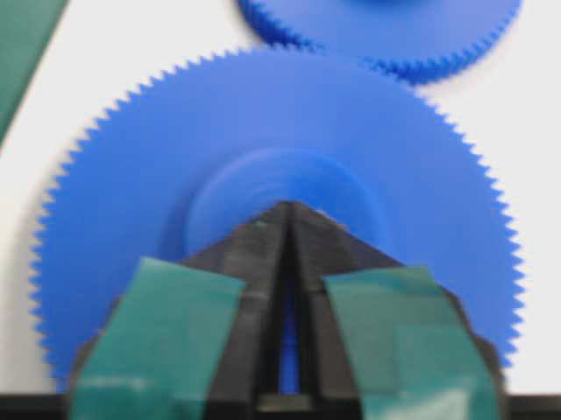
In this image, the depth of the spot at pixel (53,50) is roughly 154 millimeters.
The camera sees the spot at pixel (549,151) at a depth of 158 millimeters.
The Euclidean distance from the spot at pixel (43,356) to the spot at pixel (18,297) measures 16 millimeters.
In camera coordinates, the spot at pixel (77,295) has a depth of 149 millimeters.
